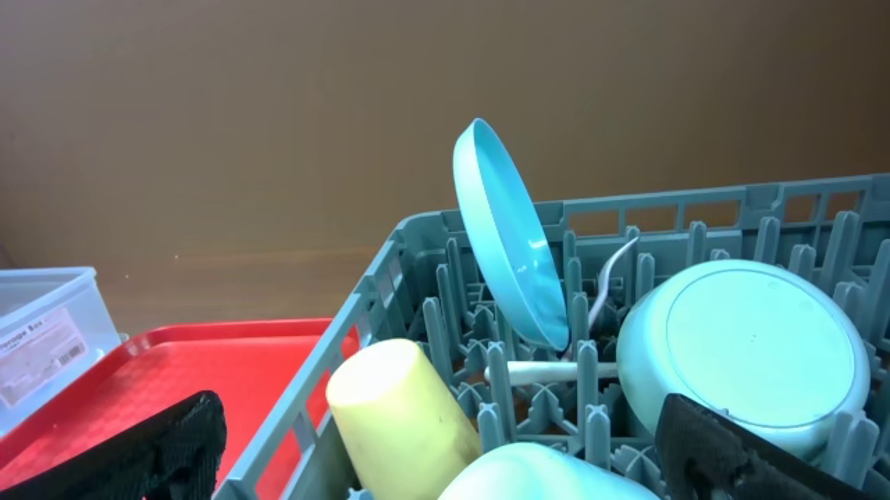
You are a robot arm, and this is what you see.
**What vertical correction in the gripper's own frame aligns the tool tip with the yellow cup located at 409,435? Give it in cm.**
down 10.6 cm

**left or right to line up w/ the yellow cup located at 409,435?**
left

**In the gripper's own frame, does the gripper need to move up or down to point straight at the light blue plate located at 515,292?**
down

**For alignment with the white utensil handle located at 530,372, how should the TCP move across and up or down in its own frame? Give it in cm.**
right 6.1 cm, down 13.8 cm

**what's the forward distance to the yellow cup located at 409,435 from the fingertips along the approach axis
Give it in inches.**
about 3.6 in

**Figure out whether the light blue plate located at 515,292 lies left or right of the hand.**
right

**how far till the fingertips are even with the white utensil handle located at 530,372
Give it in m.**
about 0.178 m

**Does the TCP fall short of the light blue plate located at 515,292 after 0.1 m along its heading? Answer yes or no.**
yes

